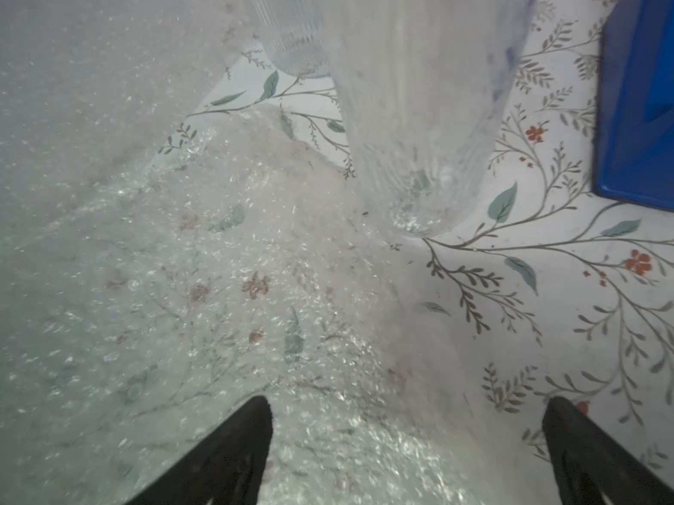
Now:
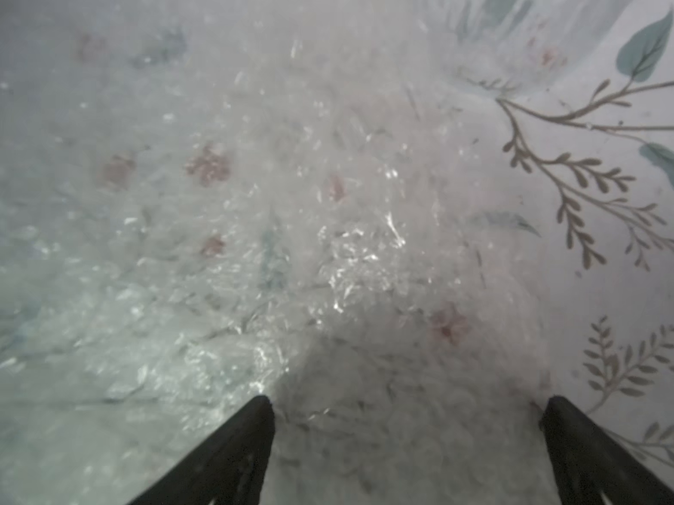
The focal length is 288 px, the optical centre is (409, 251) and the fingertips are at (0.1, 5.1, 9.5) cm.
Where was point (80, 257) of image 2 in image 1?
[176, 346]
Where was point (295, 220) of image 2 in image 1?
[306, 316]
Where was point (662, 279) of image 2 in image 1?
[524, 337]
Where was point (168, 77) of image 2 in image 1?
[230, 237]
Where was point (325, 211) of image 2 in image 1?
[324, 309]
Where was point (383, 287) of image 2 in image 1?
[358, 352]
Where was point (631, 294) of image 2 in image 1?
[506, 348]
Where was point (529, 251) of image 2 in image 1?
[445, 325]
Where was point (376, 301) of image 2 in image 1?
[354, 362]
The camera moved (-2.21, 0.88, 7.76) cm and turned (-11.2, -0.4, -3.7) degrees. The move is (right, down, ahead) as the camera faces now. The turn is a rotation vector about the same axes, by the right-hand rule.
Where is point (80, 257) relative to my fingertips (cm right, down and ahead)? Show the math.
Match in image 1: (176, 346)
Lens distortion: small
Without the rotation = (176, 346) rotated by (11.2, 0.4, 3.7) degrees = (184, 272)
Disparity in x = 184 − 80 = 104 px
Pixels from centre = 184 − 409 = -225 px
Depth = (focal length × move right − pixels from centre × move ahead) / disparity = (288 × (-2.21) − (-225) × 7.76) / 104 = (-636.48 − (-1746)) / 104 = 1109.52 / 104 = 10.7 cm
Right of the camera = (x − centre x) × depth / focal length = (80 − 409) × 10.7 / 288 = -12.2 cm
Down from the camera = (y − centre y) × depth / focal length = (257 − 251) × 10.7 / 288 = 0.2 cm
From the fingertips = (right, down, depth) − fingertips = (-12.2, 0.2, 10.7) − (0.1, 5.1, 9.5) = (-12.3, -4.9, 1.2) cm
Between the fingers? no
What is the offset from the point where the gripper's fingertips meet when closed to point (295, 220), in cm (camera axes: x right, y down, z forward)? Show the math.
Match in image 1: (306, 316)
Lens distortion: small, but non-square pixels can throw off triangulation
Estimated depth ≈ 10.7 cm
Right of the camera = (x − centre x) × depth / focal length = (295 − 409) × 10.7 / 288 = -4.2 cm
Down from the camera = (y − centre y) × depth / focal length = (220 − 251) × 10.7 / 288 = -1.2 cm
From the fingertips = (right, down, depth) − fingertips = (-4.2, -1.2, 10.7) − (0.1, 5.1, 9.5) = (-4.3, -6.3, 1.2) cm
Between the fingers? no
